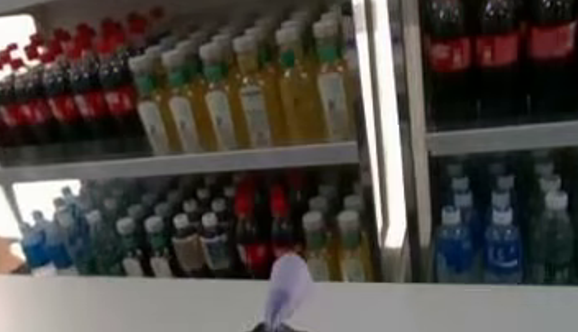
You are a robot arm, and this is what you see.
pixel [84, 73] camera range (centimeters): 107.7
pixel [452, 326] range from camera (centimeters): 37.7
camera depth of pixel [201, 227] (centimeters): 112.5
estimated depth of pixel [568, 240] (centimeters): 90.5
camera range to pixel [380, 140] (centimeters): 82.9
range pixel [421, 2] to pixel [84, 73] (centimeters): 64.0
